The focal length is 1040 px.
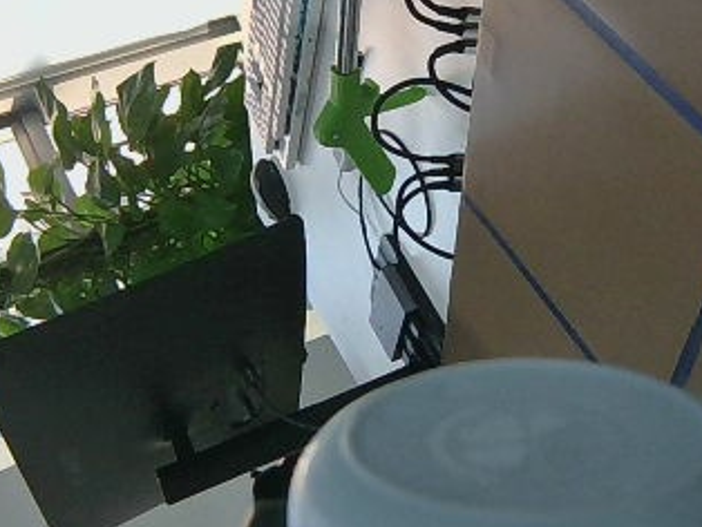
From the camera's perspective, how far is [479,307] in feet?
2.77

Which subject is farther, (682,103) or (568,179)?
(568,179)

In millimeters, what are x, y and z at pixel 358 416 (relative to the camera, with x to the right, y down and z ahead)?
(1, 19, 130)

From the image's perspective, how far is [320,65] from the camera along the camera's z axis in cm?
122.1

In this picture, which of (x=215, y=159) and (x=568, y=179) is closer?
(x=568, y=179)

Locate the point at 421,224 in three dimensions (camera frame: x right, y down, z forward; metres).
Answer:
(0.071, -0.040, 1.051)

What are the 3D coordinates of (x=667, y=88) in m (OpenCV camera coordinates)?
(0.160, -0.089, 0.511)

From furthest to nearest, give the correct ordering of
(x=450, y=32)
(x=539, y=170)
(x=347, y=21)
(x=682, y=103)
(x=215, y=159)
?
(x=215, y=159) > (x=347, y=21) > (x=450, y=32) > (x=539, y=170) > (x=682, y=103)

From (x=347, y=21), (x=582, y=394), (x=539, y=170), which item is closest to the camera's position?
(x=582, y=394)

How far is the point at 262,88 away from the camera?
1362mm

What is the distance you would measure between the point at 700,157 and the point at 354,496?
43.7 centimetres

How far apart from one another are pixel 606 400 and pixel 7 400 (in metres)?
0.91

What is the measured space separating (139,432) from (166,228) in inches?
75.53

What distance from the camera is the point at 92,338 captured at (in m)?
0.96

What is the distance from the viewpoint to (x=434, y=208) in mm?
994

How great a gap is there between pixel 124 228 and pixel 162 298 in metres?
2.06

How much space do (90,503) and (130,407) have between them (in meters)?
0.19

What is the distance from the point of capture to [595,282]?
0.65m

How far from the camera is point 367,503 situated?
0.11 metres

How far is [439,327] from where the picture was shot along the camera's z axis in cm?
112.5

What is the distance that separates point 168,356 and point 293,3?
0.40 metres

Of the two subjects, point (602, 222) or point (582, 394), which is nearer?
point (582, 394)

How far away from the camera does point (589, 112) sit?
58.7 centimetres
